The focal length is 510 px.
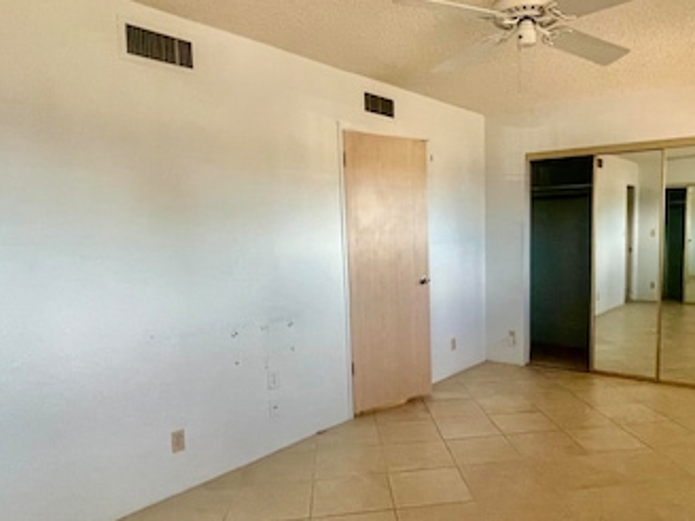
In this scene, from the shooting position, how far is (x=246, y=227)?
129 inches

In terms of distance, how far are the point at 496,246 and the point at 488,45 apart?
9.81ft

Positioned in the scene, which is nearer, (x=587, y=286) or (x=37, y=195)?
(x=37, y=195)

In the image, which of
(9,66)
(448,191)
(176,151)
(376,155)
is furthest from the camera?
(448,191)

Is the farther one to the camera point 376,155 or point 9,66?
point 376,155

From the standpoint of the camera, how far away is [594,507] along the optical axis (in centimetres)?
234

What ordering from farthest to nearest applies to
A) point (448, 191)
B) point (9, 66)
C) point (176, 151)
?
point (448, 191)
point (176, 151)
point (9, 66)

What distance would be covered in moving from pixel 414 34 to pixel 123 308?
2184 mm

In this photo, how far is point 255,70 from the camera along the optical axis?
130 inches

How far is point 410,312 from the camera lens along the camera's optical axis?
13.9ft

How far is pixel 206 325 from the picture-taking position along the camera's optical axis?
311cm

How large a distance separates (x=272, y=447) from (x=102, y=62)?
236 centimetres

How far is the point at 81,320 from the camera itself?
2644mm

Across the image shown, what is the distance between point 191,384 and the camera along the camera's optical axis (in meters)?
3.04

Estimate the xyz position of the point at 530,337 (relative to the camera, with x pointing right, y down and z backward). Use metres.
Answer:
(2.05, 0.86, -5.24)

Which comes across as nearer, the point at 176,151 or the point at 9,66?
the point at 9,66

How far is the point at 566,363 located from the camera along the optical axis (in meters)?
4.83

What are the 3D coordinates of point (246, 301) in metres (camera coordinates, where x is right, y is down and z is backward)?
(-0.57, 0.27, -3.29)

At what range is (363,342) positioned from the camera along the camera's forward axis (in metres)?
3.96

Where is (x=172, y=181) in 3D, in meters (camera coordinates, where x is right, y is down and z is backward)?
(-0.88, -0.41, -2.96)

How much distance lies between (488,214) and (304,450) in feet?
9.93

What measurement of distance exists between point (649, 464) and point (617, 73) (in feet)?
9.20

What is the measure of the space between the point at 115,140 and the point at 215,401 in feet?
4.92
